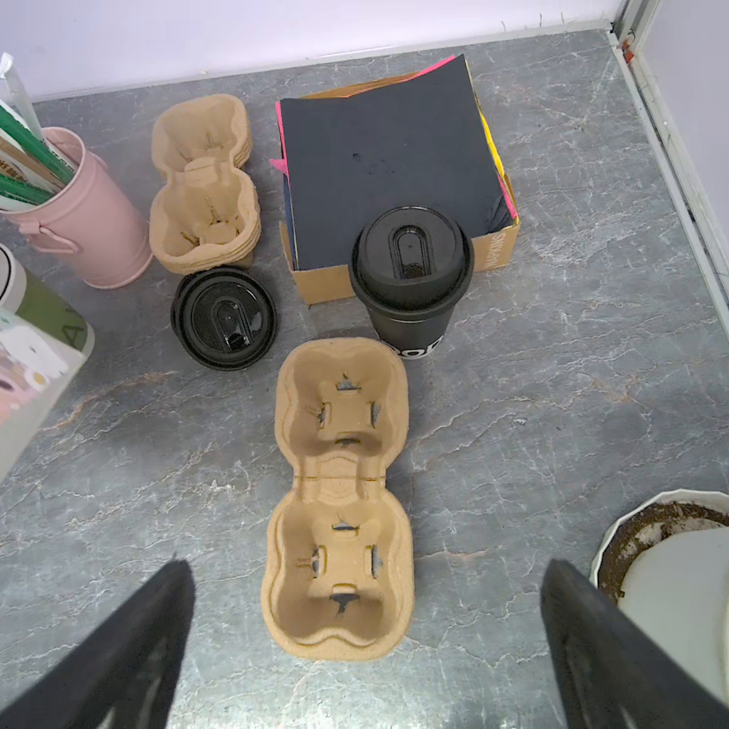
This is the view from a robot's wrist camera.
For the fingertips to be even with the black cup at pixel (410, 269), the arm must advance 0.214 m.
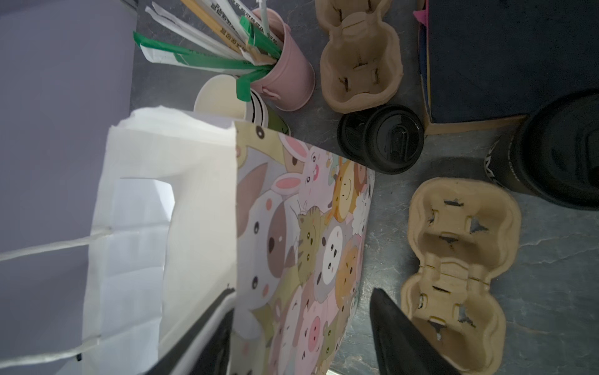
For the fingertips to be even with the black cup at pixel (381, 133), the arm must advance 0.212 m.
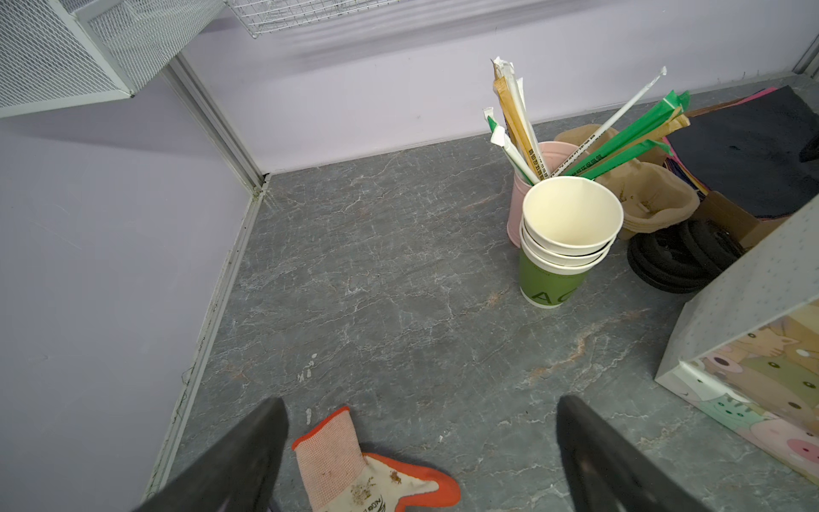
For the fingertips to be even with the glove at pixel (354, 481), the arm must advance 0.097 m.
